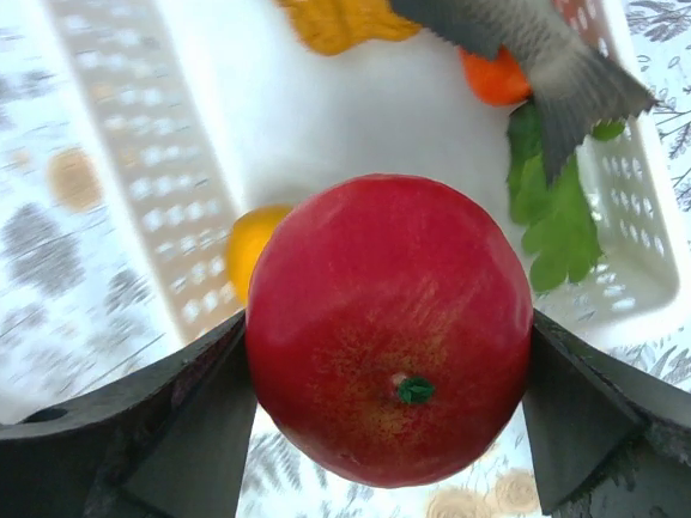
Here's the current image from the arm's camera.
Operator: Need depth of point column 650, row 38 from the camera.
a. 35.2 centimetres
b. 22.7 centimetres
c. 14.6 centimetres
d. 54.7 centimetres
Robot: b
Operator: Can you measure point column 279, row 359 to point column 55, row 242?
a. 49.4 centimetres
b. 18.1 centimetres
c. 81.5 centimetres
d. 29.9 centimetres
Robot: d
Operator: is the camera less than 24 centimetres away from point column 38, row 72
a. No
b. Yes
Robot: a
